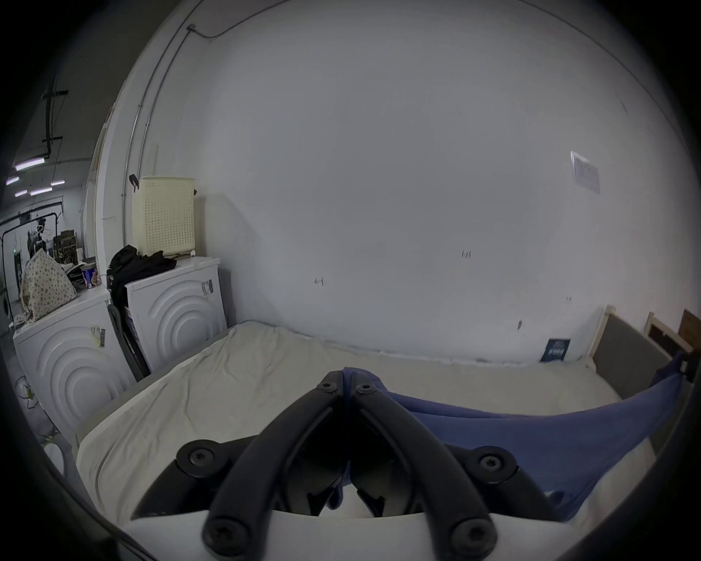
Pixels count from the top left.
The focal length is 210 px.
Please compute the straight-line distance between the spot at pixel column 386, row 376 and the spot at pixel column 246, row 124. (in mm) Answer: Approximately 1492 millimeters.
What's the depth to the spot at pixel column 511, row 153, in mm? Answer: Around 587 millimeters.
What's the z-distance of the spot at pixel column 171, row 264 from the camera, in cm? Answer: The depth is 76.9 centimeters.
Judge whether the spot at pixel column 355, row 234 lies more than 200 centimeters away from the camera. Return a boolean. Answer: false
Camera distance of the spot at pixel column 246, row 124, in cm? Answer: Estimated at 89.2 centimeters.
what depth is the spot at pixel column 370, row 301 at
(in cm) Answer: About 94.0 centimeters.
